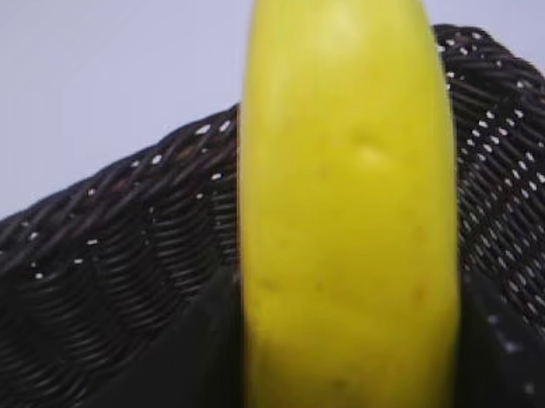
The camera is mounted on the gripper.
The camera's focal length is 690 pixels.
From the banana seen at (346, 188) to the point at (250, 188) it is 1.5 cm.
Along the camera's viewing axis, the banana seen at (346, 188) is 8.8 cm out.
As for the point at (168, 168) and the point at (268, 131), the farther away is the point at (168, 168).
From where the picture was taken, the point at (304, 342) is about 9.3 cm away.
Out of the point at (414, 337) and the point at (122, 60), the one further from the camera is the point at (122, 60).
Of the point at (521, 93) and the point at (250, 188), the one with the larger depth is the point at (521, 93).
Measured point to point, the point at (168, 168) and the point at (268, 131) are 11.9 cm apart.
